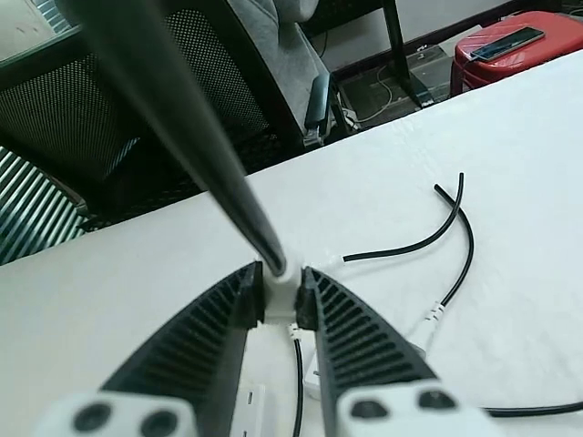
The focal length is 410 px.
From the camera, how far is the spot at [452, 274]?
Options: 27.8cm | 17.6cm

27.8cm

What depth would a depth sensor at the camera report for the spot at [330, 54]?
Options: 54.0cm | 32.5cm | 148.3cm | 89.4cm

148.3cm

Which object lies further away from the lens, the spot at [547, 129] or the spot at [384, 77]?
Options: the spot at [547, 129] | the spot at [384, 77]

the spot at [384, 77]

